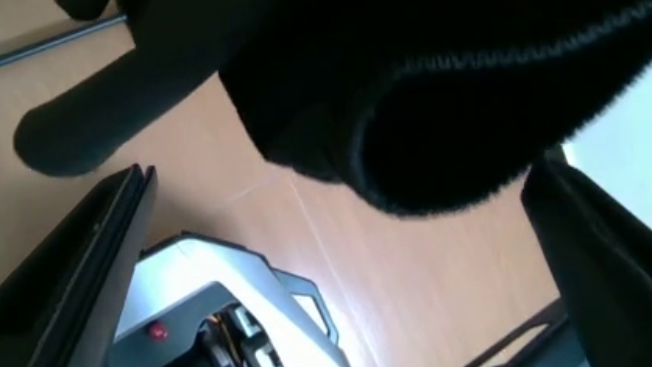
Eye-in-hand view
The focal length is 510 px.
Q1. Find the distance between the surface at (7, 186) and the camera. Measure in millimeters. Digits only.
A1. 973

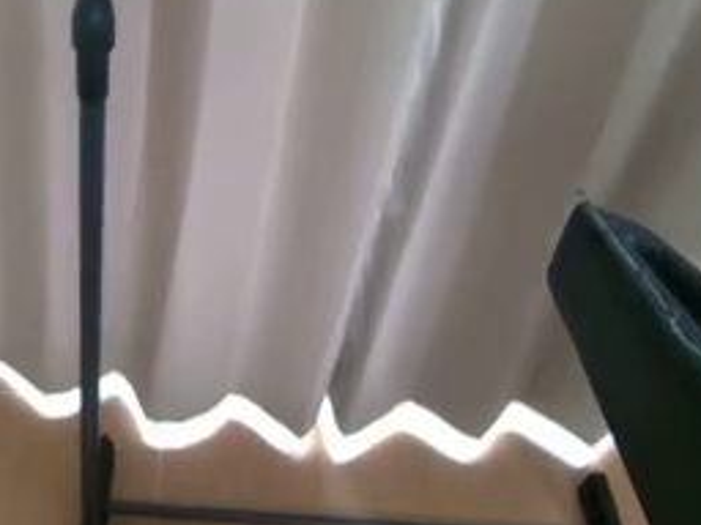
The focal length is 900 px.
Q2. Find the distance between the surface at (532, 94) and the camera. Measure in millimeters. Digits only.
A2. 1087

